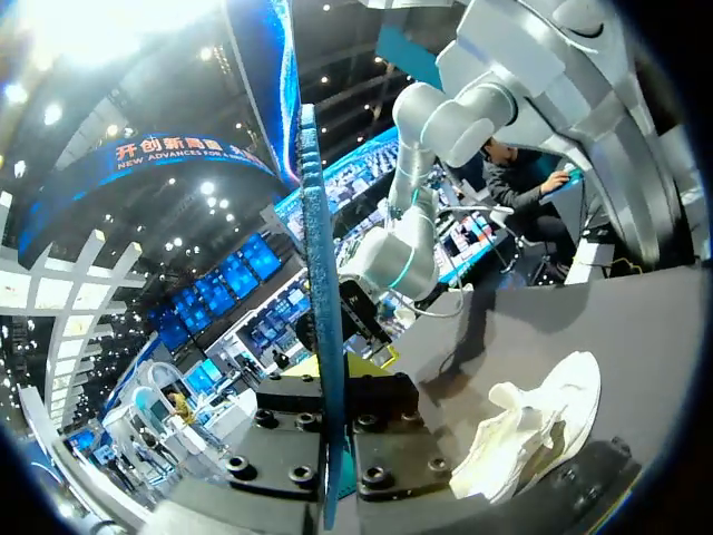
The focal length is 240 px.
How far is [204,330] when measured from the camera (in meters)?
5.802

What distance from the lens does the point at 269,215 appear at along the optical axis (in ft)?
20.445

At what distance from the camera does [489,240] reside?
255.4cm

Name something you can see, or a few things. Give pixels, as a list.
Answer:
- shoe (535, 428)
- insole (318, 269)

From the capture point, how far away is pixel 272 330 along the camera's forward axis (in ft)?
19.776

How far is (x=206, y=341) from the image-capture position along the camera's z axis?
573.2 centimetres

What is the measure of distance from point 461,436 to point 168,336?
7.951 m

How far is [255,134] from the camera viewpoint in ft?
13.856

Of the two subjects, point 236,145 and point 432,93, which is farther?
point 236,145

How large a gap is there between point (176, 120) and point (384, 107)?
18.405 ft

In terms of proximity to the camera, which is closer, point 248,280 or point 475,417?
point 475,417

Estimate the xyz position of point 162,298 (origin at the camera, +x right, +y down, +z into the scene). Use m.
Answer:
(-5.881, 0.979, 5.664)

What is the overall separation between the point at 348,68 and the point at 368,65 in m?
0.617

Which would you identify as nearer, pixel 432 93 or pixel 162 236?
pixel 432 93

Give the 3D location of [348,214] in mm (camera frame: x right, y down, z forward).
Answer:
(-12, -650, 2879)

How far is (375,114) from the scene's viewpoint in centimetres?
590.2

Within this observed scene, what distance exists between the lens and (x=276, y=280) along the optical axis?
638.8 cm

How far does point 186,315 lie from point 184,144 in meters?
5.003
